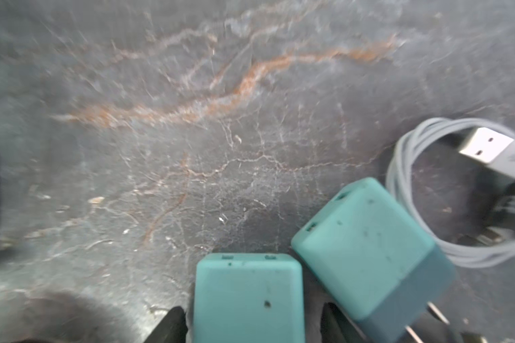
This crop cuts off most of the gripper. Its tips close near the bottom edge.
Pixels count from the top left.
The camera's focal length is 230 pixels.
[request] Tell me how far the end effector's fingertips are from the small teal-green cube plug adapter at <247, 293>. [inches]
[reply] approx. 0.9 in
